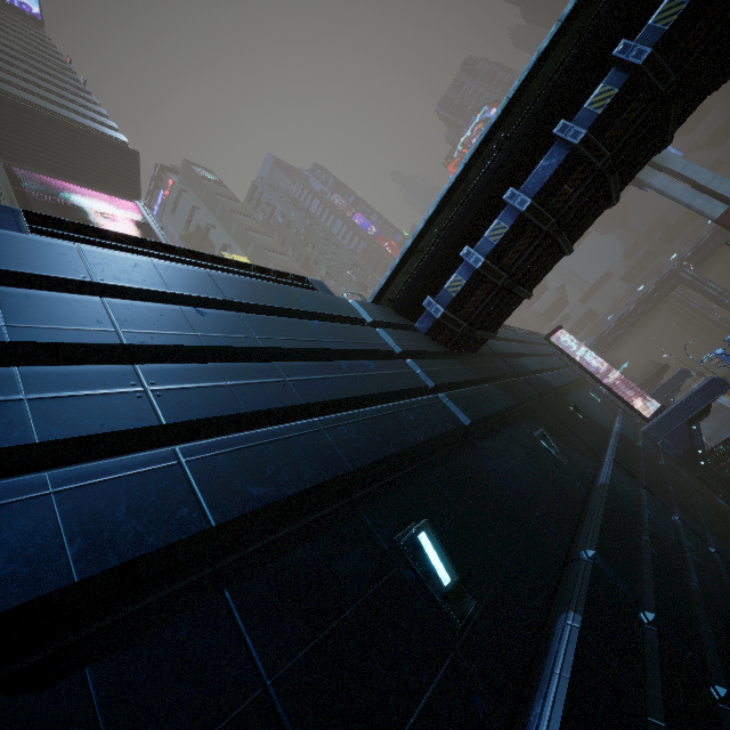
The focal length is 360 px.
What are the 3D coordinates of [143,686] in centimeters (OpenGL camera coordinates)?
(-114, -165, -187)

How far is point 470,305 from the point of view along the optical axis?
817 centimetres

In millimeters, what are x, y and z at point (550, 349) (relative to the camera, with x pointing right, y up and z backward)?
(10410, 865, -20500)

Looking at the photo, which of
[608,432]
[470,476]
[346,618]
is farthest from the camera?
[608,432]

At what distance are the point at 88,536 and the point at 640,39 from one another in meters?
9.74

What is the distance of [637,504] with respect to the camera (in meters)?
8.68

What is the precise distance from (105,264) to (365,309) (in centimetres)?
474

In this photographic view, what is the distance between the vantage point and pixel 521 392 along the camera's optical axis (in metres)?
9.85

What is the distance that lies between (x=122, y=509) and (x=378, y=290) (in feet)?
23.0

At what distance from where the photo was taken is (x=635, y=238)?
78.2m

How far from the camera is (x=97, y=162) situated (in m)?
29.3

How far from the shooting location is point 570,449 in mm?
9172

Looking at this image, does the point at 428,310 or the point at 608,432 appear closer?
the point at 428,310

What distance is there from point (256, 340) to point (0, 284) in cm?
227

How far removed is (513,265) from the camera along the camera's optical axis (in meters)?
7.84

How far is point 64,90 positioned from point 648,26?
155 feet

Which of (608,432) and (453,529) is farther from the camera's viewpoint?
(608,432)

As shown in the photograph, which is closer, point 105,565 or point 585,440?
point 105,565

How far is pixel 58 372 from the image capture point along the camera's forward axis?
2688 mm

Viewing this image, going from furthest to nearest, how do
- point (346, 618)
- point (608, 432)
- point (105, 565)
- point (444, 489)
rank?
point (608, 432), point (444, 489), point (346, 618), point (105, 565)

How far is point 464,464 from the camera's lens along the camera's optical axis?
218 inches

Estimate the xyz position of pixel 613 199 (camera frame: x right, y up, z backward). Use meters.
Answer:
(5.43, 3.63, -7.98)

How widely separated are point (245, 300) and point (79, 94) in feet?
153
